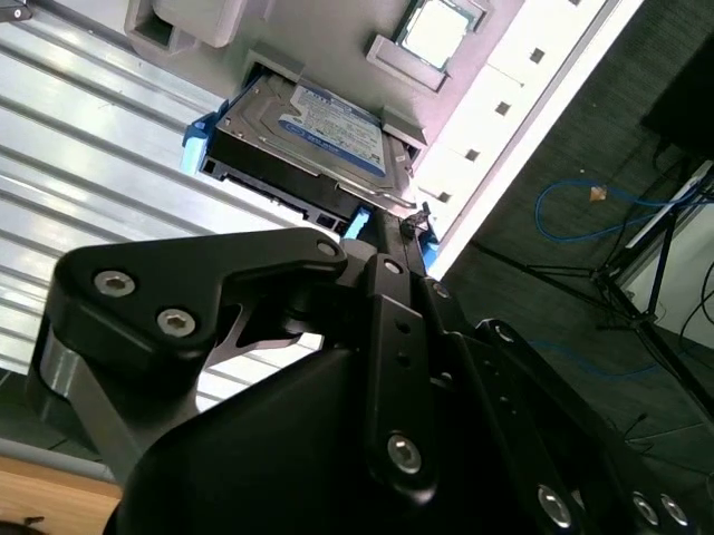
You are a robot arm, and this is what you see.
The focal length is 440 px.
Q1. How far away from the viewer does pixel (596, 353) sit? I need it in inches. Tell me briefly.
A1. The camera is separated from pixel (596, 353) by 60.4 inches.

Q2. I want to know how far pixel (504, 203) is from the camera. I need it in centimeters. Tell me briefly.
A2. The range from the camera to pixel (504, 203) is 125.4 centimeters.

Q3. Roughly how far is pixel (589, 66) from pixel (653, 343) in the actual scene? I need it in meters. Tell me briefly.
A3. The straight-line distance between pixel (589, 66) and pixel (653, 343) is 0.950 meters.

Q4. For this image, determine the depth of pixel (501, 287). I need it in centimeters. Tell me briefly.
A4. The camera sees pixel (501, 287) at a depth of 141.4 centimeters.

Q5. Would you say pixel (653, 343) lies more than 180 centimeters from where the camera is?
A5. Nope.

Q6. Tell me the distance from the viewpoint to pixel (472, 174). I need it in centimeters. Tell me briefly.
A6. From where the picture was taken, pixel (472, 174) is about 34.8 centimeters away.

